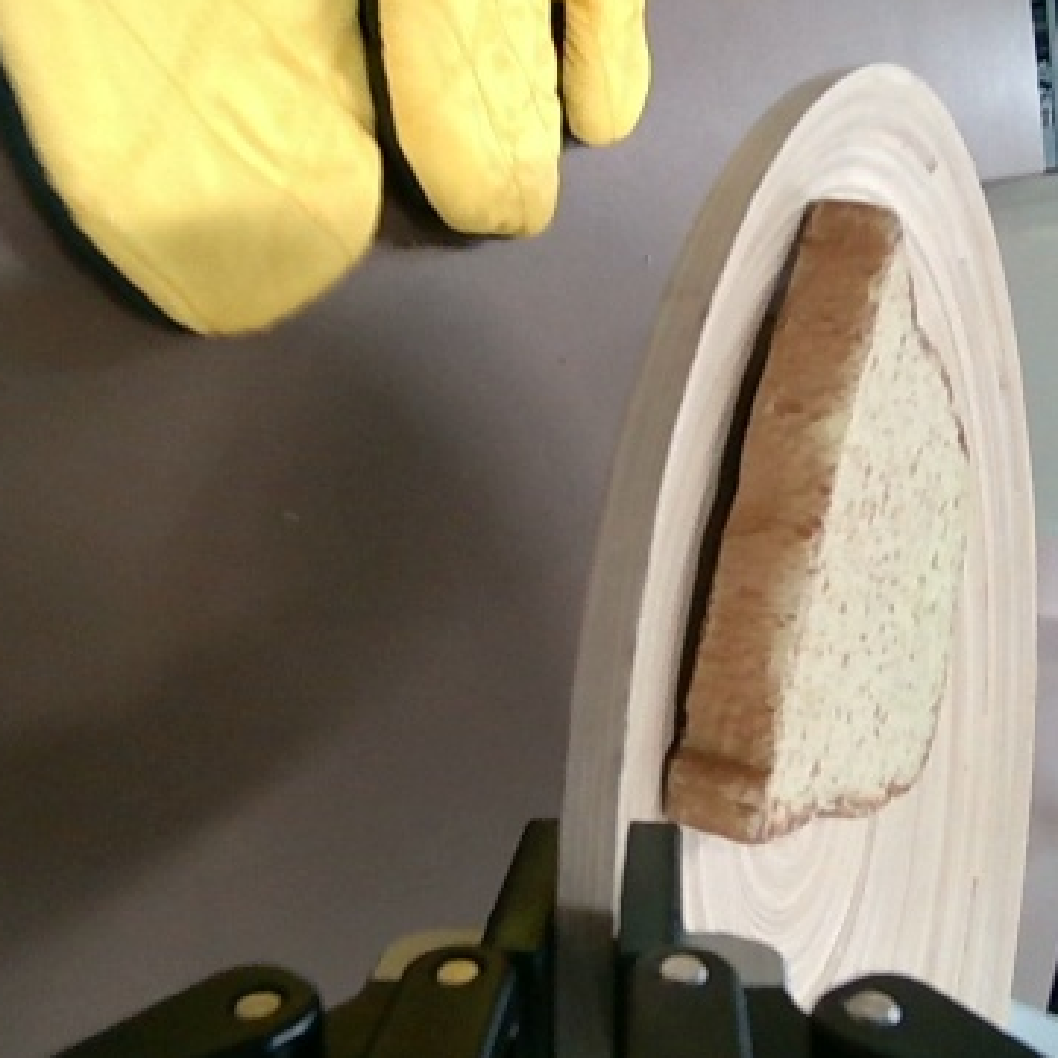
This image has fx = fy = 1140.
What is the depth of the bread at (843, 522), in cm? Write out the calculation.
Actual size ≈ 11.0 cm
Edges: (784, 833), (899, 229)
Apparent size = √((899 - 784)² + (833 - 229)²) = 615 px
Distance from the camera = focal length × actual size / apparent size = 1140 × 11.0 / 615 = 20.4 cm
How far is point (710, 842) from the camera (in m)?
0.210
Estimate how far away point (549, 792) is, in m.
0.359
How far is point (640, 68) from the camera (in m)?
0.381
